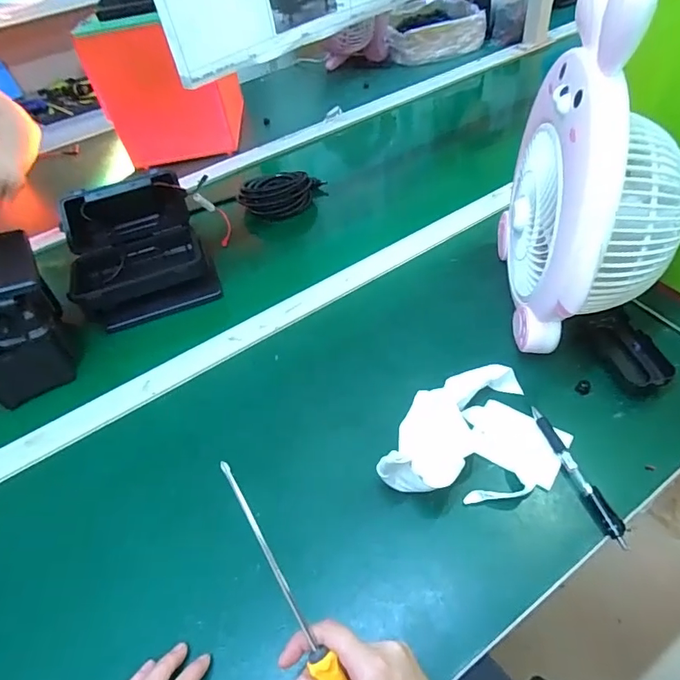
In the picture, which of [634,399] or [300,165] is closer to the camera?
[634,399]

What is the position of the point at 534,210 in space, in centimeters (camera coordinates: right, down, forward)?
(20.1, -13.4, 49.8)

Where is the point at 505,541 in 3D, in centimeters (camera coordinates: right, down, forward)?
(14.5, 17.8, 42.3)

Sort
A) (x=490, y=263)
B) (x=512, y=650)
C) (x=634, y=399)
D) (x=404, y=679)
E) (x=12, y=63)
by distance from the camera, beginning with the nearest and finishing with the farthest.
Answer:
(x=404, y=679) < (x=634, y=399) < (x=490, y=263) < (x=512, y=650) < (x=12, y=63)

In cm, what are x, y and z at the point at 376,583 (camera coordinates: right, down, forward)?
(3.1, 20.8, 41.0)

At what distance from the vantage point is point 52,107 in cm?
202.2

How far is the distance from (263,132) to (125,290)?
0.79 metres

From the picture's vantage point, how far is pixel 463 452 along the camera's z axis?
452 mm

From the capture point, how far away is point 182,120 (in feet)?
3.04

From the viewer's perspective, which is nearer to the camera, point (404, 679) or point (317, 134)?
point (404, 679)

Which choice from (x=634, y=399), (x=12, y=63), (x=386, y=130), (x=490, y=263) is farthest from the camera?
(x=12, y=63)

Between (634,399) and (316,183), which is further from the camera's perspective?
(316,183)

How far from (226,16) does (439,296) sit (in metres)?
0.38

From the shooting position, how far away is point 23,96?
2.05m

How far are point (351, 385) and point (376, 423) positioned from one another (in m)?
0.06

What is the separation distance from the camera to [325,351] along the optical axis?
1.907ft

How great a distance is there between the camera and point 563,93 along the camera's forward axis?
43.6 centimetres

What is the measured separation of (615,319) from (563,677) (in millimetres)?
776

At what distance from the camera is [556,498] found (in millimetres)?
437

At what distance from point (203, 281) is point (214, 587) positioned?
0.40 metres

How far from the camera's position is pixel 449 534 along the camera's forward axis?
17.07 inches

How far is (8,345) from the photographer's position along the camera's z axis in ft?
1.72

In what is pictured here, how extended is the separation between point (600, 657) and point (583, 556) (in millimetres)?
726
